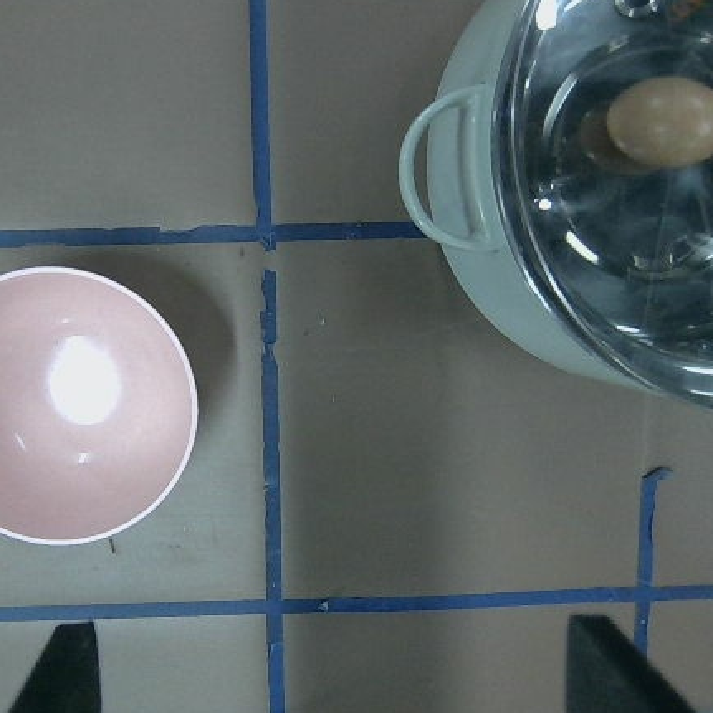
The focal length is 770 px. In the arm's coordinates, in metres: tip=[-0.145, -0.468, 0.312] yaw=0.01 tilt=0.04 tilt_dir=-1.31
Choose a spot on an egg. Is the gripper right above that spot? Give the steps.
Egg: pixel (669, 123)
Where the gripper would land: (282, 383)
Error right in the picture ≈ 0.174 m
Error up in the picture ≈ 0.138 m
Picture right, in the arm's axes = (cos(yaw), sin(yaw)) = (cos(0.01), sin(0.01)) = (1.000, 0.010)
Picture up, in the arm's axes = (-sin(yaw), cos(yaw)) = (-0.010, 1.000)
Move = error right × picture right + error up × picture up = 0.174 × (1.000, 0.010) + 0.138 × (-0.010, 1.000) = (0.173, 0.140) m
New position = tip + move = (-0.145, -0.468) + (0.173, 0.140) = (0.028, -0.328) m
Length of the move = √(0.173² + 0.140²) = 0.223 m
Lined up (within 0.02 m)? 0.223 ≥ 0.02, so no
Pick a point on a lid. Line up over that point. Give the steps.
Lid: pixel (644, 187)
Where the gripper would land: (282, 383)
Error right in the picture ≈ 0.183 m
Error up in the picture ≈ 0.112 m
Picture right, in the arm's axes = (cos(yaw), sin(yaw)) = (cos(0.01), sin(0.01)) = (1.000, 0.010)
Picture up, in the arm's axes = (-sin(yaw), cos(yaw)) = (-0.010, 1.000)
Move = error right × picture right + error up × picture up = 0.183 × (1.000, 0.010) + 0.112 × (-0.010, 1.000) = (0.182, 0.114) m
New position = tip + move = (-0.145, -0.468) + (0.182, 0.114) = (0.037, -0.354) m
Length of the move = √(0.182² + 0.114²) = 0.215 m
Lined up to begin with (within 0.02 m)? 0.215 ≥ 0.02, so no
